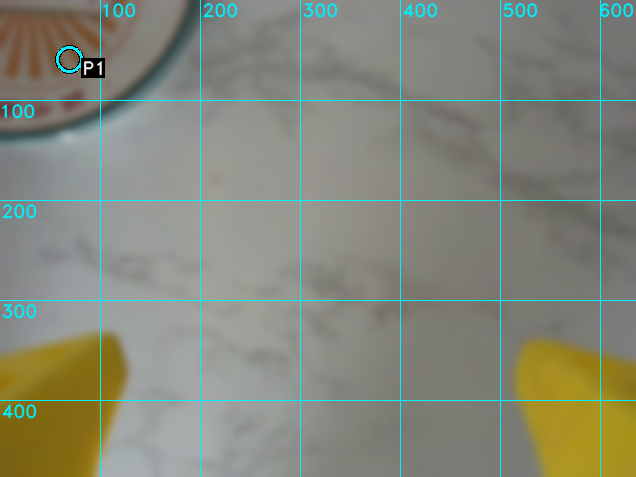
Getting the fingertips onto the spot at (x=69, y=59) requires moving 15 cm to the left, 5 cm up and 17 cm forward.
